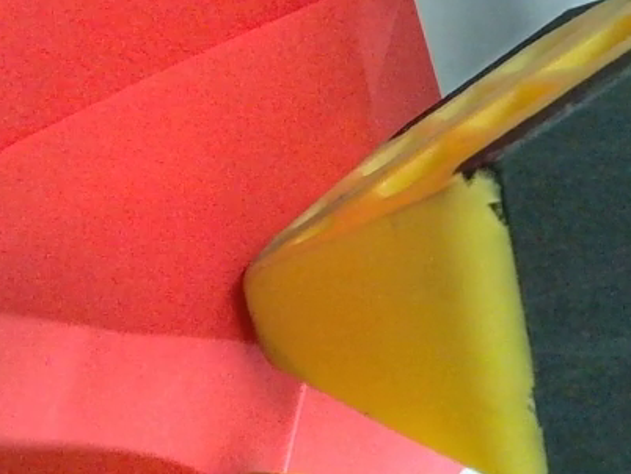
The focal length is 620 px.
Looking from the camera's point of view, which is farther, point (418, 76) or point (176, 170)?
point (418, 76)

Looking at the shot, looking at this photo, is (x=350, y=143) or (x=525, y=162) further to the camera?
(x=350, y=143)

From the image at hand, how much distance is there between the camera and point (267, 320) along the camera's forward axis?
3.39 inches

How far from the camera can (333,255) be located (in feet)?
0.241

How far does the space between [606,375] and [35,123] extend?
0.219 feet

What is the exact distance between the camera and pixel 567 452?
0.215 ft

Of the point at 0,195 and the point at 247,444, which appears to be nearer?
the point at 0,195

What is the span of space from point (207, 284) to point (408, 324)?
3.0 cm

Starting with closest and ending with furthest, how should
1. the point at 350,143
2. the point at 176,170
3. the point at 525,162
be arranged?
the point at 525,162 → the point at 176,170 → the point at 350,143

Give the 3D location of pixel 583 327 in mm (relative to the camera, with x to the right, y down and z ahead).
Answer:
(26, 9, 62)

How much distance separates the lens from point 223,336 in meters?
0.087

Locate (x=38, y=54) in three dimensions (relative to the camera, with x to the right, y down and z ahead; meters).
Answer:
(-0.031, -0.021, 0.068)

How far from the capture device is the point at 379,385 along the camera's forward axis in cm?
7.5

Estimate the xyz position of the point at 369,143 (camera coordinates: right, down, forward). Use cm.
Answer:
(0.9, -1.5, 10.5)

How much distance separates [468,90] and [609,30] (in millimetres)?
26

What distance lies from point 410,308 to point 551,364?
0.015 metres

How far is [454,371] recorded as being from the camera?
67 millimetres

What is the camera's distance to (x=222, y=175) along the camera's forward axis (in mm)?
86

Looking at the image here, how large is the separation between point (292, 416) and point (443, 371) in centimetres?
3.7

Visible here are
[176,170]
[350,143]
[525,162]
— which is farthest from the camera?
[350,143]

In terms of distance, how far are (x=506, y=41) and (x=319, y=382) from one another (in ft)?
0.278

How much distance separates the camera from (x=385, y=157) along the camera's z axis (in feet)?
0.321

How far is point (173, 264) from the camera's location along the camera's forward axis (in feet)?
0.266
